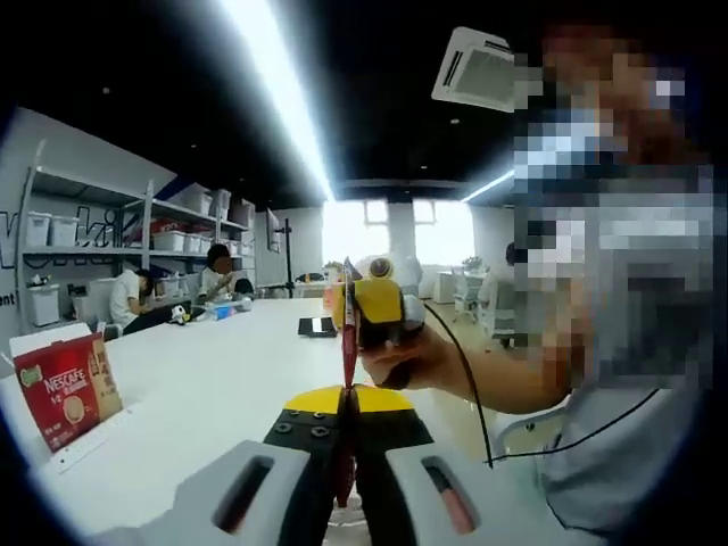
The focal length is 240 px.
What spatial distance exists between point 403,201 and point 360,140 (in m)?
2.490

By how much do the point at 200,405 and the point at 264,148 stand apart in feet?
10.685

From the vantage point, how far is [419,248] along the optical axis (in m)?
5.085

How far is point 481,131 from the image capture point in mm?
2272

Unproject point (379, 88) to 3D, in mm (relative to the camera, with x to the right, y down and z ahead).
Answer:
(221, -1760, 1739)

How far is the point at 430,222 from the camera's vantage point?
16.649ft

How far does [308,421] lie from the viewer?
0.076m

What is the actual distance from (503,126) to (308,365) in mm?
3097

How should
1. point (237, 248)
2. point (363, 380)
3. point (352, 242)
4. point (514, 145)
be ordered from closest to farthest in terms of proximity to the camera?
1. point (363, 380)
2. point (514, 145)
3. point (237, 248)
4. point (352, 242)

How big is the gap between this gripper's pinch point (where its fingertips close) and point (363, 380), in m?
0.437

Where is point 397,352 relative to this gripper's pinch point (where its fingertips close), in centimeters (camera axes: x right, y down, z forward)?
(4.5, 2.7, 10.8)

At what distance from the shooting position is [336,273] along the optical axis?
3701 mm

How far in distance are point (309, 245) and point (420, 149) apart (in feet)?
10.015

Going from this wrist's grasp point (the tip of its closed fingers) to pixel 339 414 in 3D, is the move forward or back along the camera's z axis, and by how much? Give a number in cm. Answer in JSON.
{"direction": "back", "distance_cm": 4.3}

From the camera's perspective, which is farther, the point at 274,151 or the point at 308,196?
the point at 308,196

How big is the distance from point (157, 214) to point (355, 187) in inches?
153.68

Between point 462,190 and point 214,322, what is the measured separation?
5.325m

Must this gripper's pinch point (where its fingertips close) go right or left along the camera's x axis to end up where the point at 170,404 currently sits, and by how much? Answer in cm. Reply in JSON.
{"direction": "left", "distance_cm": 38.1}

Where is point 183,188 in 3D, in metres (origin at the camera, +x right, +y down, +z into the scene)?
(-2.731, -1.387, 2.901)

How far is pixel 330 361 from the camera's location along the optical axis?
0.642 meters

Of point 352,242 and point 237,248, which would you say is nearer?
point 237,248

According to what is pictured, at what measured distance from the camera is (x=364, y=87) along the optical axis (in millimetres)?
1733

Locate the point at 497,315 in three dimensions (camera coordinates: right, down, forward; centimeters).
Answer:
(120.0, 33.8, 175.8)

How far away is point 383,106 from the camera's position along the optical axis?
2.046 meters

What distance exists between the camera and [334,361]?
640 mm

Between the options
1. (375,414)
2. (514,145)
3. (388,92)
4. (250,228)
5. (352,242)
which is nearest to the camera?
(375,414)

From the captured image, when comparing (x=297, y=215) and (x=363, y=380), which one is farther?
(x=297, y=215)
